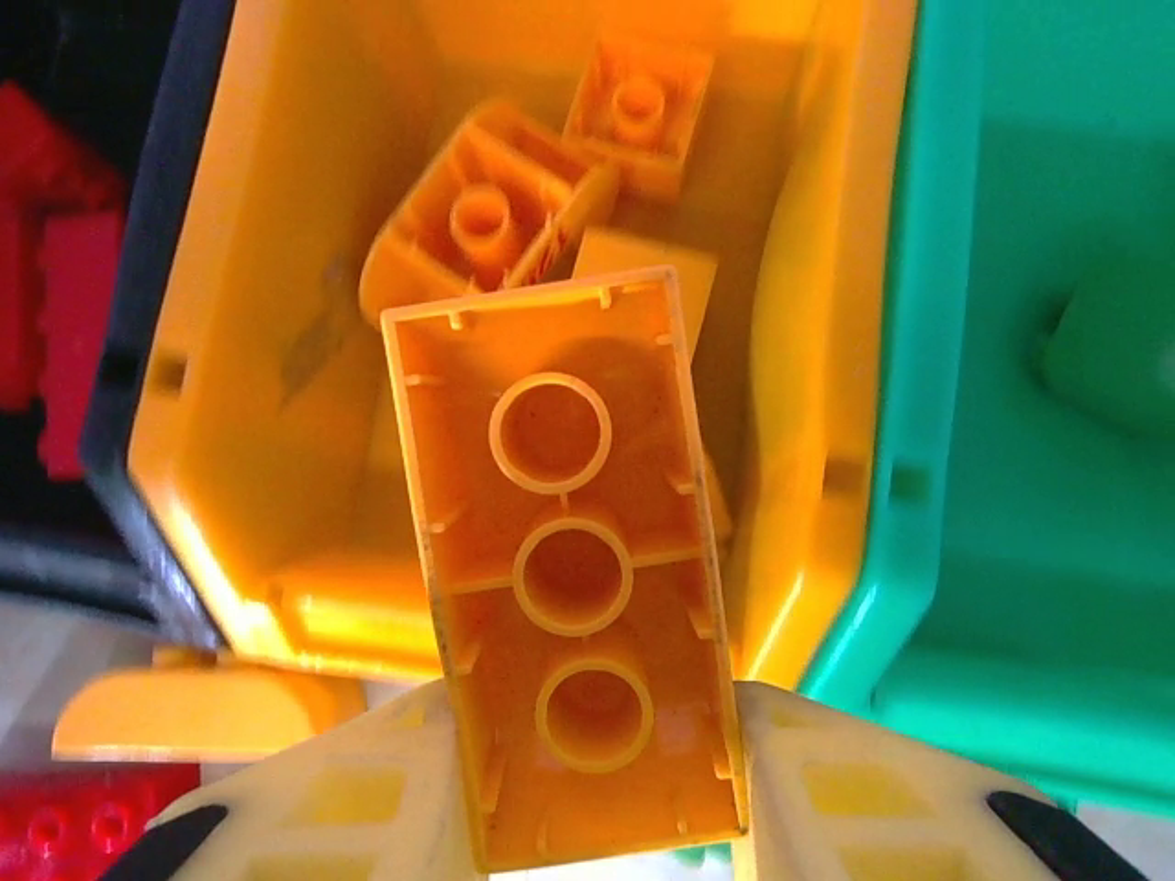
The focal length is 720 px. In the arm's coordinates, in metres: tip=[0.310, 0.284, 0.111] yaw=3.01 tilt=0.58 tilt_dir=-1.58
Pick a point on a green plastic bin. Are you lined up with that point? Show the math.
Green plastic bin: pixel (1001, 634)
Spot straight below the gripper: (606, 721)
Gap right in the picture: about 0.093 m
Gap up in the picture: about -0.004 m
Picture right, in the arm's axes = (cos(yaw), sin(yaw)) = (cos(3.01), sin(3.01)) = (-0.991, 0.131)
Picture up, in the arm's axes = (-sin(yaw), cos(yaw)) = (-0.131, -0.991)
Move = gap right * picture right + gap up * picture up = 0.093 * (-0.991, 0.131) + (-0.004) * (-0.131, -0.991) = (-0.092, 0.016) m
Goal = tip + move = (0.310, 0.284) + (-0.092, 0.016) = (0.218, 0.300) m
Length of the move = sqrt((-0.092)^2 + 0.016^2) = 0.093 m
Lined up (within 0.02 m)? 0.093 >= 0.02, so no
